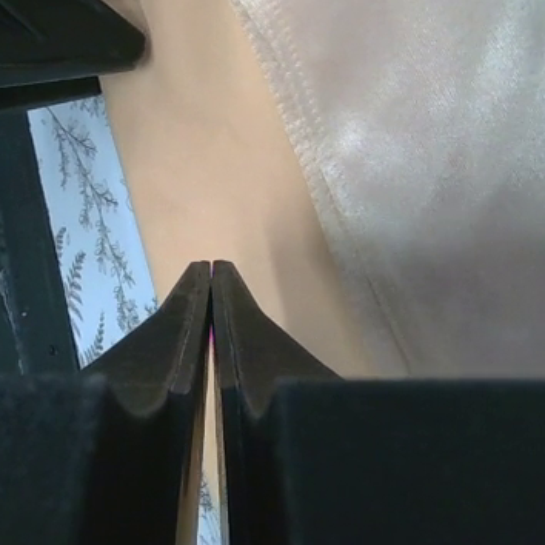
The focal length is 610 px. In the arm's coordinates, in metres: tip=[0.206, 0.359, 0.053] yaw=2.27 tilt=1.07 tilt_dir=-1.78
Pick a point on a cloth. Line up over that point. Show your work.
Cloth: at (408, 2)
Spot straight below the gripper: (303, 256)
Gap right in the picture ~ 0.036 m
Gap up in the picture ~ 0.064 m
Picture right, in the arm's axes = (cos(yaw), sin(yaw)) = (cos(2.27), sin(2.27)) = (-0.644, 0.765)
Picture up, in the arm's axes = (-sin(yaw), cos(yaw)) = (-0.765, -0.644)
Move = gap right * picture right + gap up * picture up = 0.036 * (-0.644, 0.765) + 0.064 * (-0.765, -0.644) = (-0.072, -0.014) m
Goal = tip + move = (0.206, 0.359) + (-0.072, -0.014) = (0.134, 0.345) m
Distance to move = sqrt((-0.072)**2 + (-0.014)**2) = 0.073 m
Lined up already (within 0.02 m)? 0.073 >= 0.02, so no
